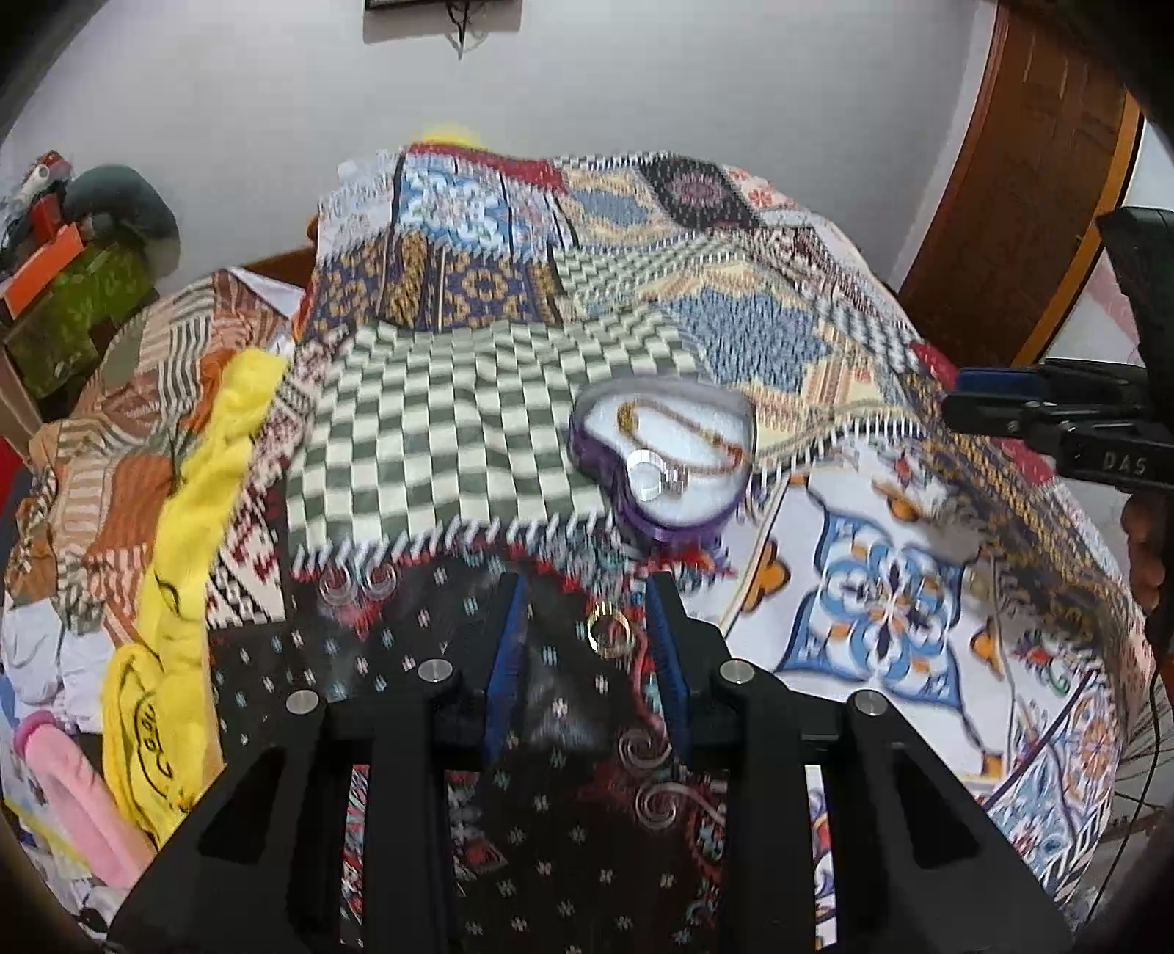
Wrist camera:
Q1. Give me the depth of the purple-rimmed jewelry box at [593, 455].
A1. 22.9 cm.

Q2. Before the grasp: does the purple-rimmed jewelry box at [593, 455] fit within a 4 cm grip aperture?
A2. No.

